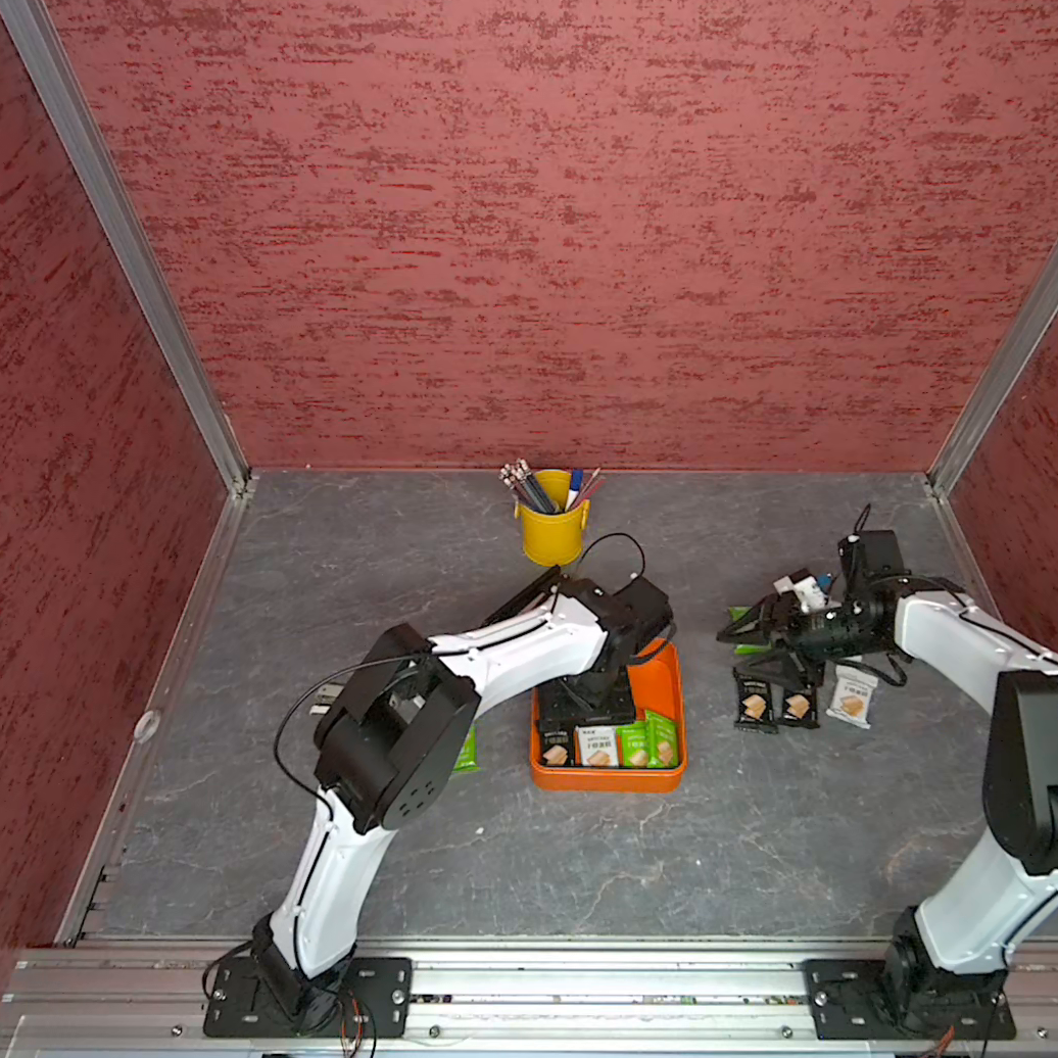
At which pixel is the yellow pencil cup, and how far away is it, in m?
(551, 536), 1.074 m
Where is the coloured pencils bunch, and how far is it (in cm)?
(516, 476), 99.1 cm
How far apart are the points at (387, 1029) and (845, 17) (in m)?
1.124
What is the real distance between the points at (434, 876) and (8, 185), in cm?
85.9
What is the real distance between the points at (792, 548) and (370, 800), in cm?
81.2
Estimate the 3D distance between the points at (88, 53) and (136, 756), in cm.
82.6
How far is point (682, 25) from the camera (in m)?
0.767
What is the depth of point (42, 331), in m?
0.802
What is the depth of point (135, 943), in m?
0.805
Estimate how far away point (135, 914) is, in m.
0.807
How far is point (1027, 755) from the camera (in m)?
0.491
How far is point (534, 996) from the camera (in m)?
0.770
